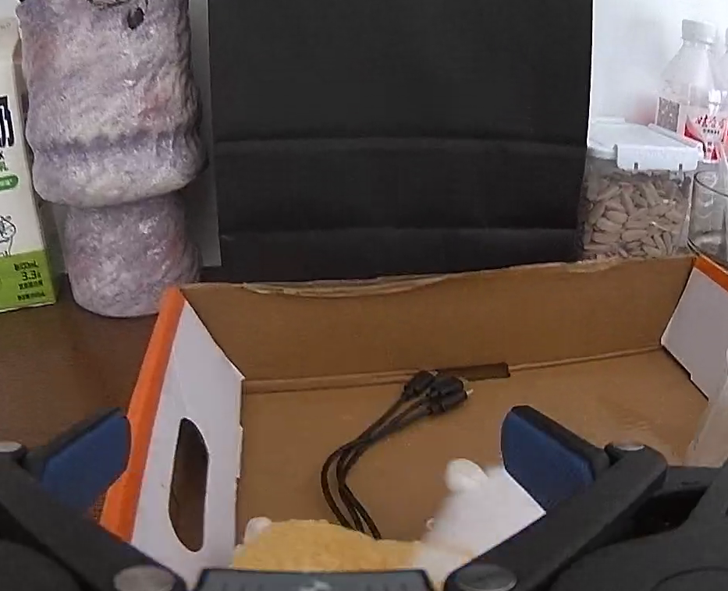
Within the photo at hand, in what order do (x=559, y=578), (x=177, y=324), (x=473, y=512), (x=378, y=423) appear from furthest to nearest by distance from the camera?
(x=378, y=423)
(x=177, y=324)
(x=473, y=512)
(x=559, y=578)

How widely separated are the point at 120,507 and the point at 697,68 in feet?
1.735

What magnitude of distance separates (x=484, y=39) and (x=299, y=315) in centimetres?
21.2

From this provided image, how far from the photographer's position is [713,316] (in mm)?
322

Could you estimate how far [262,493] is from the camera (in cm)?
26.3

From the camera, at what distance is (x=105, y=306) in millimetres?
406

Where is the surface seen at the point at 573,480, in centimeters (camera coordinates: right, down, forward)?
(4.1, 3.6, 10.4)

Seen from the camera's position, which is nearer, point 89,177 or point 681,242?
point 89,177

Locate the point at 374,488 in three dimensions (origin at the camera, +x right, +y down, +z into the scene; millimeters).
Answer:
(6, 93, 270)

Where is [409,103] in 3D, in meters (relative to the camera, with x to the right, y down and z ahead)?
(0.031, -0.125, 0.366)

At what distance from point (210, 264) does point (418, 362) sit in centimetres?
20.4

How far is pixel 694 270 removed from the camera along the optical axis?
0.341 m

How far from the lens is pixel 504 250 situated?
40.9cm

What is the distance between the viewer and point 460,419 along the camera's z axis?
1.040 ft

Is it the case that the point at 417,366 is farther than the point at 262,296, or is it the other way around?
the point at 417,366

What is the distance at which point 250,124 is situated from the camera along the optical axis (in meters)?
0.362

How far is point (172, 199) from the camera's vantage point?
0.406 meters

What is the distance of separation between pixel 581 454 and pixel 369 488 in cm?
18.2

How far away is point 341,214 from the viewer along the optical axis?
39.3cm

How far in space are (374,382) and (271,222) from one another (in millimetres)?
131

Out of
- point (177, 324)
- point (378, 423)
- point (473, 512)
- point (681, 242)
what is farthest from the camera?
point (681, 242)

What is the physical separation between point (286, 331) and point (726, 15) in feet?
1.691

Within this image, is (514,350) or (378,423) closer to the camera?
(378,423)
